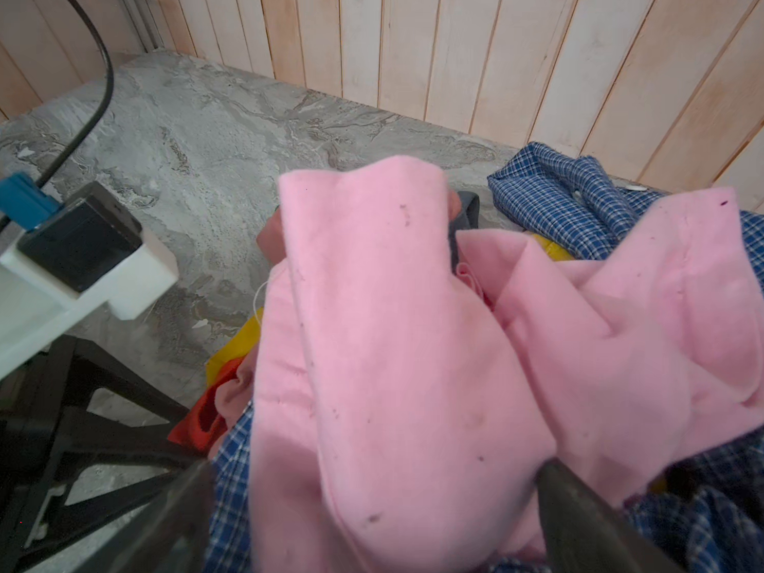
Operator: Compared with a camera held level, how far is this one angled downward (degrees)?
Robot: 53°
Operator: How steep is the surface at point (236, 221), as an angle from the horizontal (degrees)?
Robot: 0°
